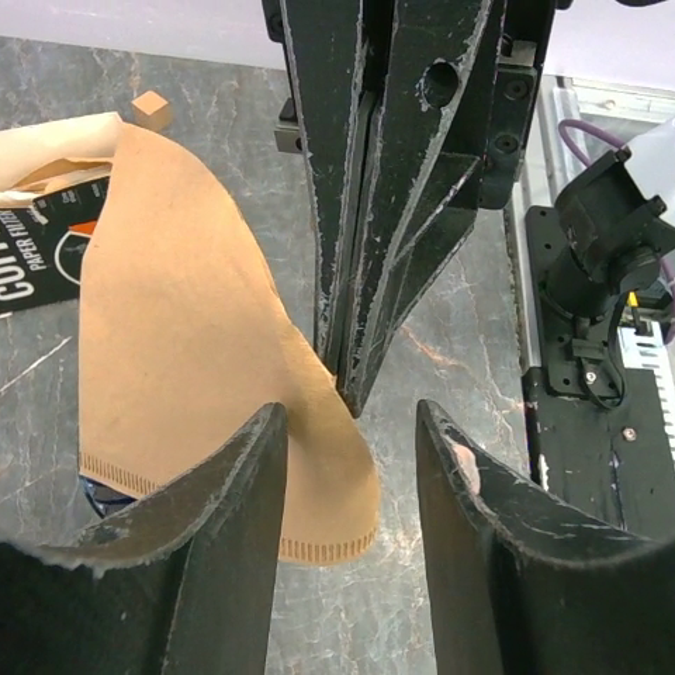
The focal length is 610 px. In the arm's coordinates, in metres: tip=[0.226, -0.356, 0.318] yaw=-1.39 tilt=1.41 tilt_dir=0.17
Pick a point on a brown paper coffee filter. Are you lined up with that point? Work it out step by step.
Brown paper coffee filter: pixel (196, 352)
Where the gripper would land if lowered straight down: (348, 418)
Gap right in the picture ~ -0.042 m
Gap up in the picture ~ 0.025 m
Picture right, in the arm's axes = (cos(yaw), sin(yaw)) = (cos(-1.39), sin(-1.39)) = (0.180, -0.984)
Picture up, in the arm's axes = (-sin(yaw), cos(yaw)) = (0.984, 0.180)
Move = gap right * picture right + gap up * picture up = -0.042 * (0.180, -0.984) + 0.025 * (0.984, 0.180) = (0.017, 0.046) m
Goal = tip + move = (0.226, -0.356) + (0.017, 0.046) = (0.243, -0.310) m
Distance to move = sqrt(0.017**2 + 0.046**2) = 0.049 m
Lined up (within 0.02 m)? 0.049 >= 0.02, so no
